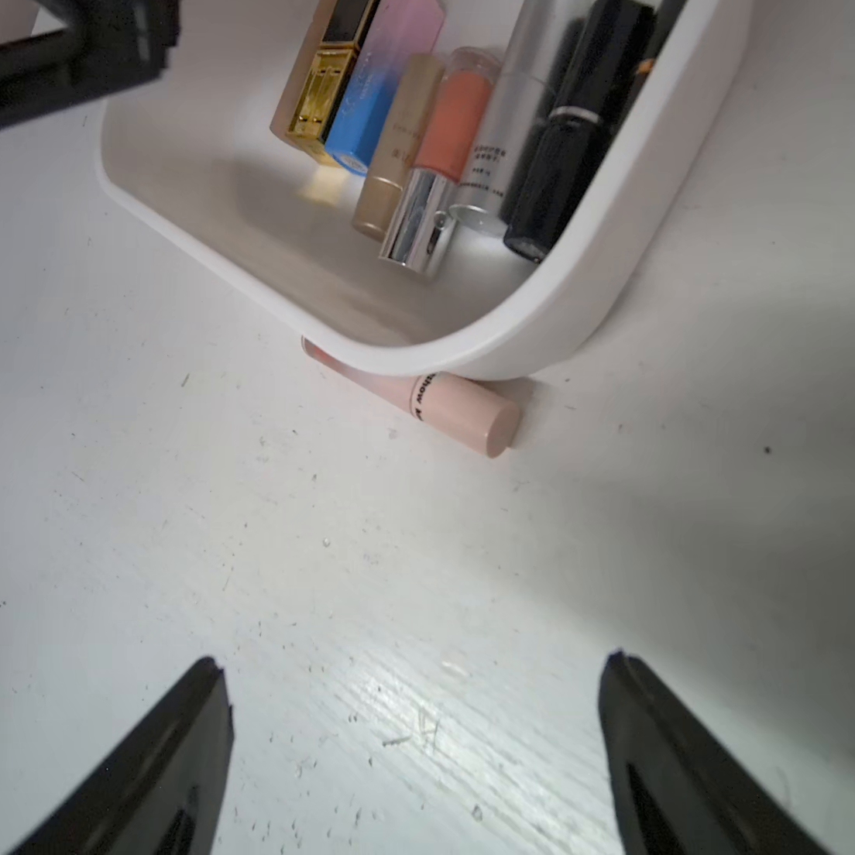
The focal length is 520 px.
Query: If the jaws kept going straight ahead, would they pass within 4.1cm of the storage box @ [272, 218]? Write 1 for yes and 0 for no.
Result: 0
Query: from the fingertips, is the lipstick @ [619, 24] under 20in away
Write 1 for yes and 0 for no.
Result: 1
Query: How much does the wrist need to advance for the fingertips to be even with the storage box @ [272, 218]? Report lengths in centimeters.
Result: roughly 19.9cm
